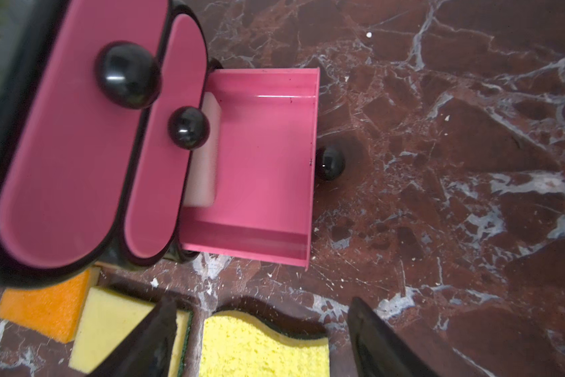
If the camera may only move in a straight line, which of the black knob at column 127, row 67 or the yellow sponge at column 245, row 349 is the shorter trip to bump?
=> the black knob
Suppose a camera move to centre the black knob is too small. Which side of centre will the black knob still be on, right or left?
=> left
Which sits closer to the frame's left border: the yellow sponge or the black knob?
=> the black knob
If the camera were focused on the yellow sponge, would switching to the black knob mean focusing farther away?
=> no
